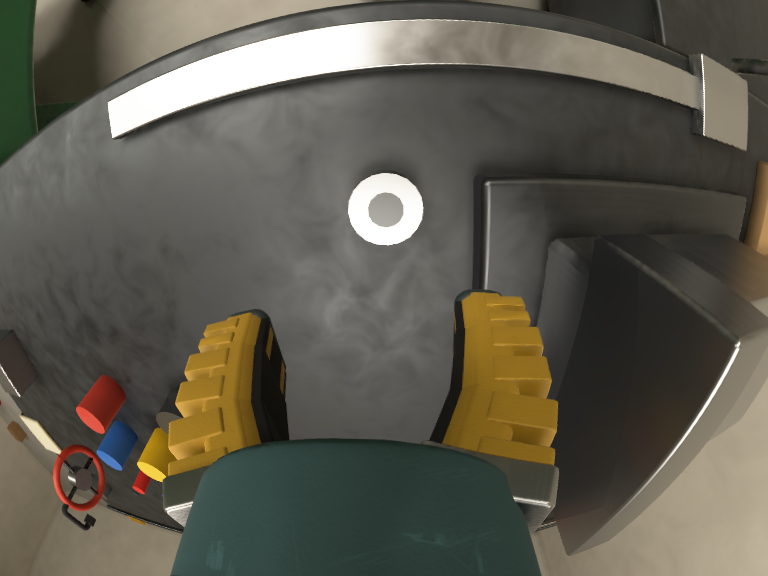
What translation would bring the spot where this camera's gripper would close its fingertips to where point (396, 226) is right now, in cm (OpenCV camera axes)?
(1.9, -8.1, 18.7)

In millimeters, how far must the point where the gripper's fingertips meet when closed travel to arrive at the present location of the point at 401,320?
277

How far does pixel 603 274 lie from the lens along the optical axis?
208 millimetres

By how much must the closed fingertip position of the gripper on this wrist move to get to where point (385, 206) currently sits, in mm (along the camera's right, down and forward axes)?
(9, -97, 176)

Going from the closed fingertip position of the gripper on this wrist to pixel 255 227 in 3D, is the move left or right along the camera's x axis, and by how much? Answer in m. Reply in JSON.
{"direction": "left", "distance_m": 0.133}

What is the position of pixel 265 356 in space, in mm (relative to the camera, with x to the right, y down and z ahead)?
(-38, 22, 97)

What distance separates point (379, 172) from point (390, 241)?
0.220 feet

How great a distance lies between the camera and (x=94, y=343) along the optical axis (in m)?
0.41

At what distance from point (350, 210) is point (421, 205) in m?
0.07

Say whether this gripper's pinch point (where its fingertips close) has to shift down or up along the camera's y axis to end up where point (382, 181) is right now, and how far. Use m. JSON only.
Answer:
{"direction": "up", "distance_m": 0.119}

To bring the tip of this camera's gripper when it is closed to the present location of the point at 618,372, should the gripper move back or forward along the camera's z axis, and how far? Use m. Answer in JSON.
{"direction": "forward", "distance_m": 0.075}

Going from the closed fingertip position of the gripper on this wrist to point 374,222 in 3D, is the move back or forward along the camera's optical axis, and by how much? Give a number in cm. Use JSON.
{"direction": "forward", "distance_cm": 18.3}

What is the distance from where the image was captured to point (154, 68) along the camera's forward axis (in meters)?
0.23

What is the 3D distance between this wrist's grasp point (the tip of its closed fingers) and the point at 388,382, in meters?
0.34

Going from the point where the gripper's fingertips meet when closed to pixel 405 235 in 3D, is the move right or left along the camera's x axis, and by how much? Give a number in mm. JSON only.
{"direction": "right", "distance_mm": 28}

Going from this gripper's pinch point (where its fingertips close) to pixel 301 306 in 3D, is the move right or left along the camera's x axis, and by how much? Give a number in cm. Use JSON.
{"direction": "left", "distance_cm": 9.1}

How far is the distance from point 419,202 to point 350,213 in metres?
0.07

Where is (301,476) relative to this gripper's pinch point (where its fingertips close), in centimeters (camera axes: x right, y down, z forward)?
(-0.3, 0.3, -7.9)

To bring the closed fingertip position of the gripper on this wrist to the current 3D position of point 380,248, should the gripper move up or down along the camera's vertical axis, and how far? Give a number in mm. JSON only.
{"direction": "up", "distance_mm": 65}

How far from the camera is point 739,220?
11.20 inches
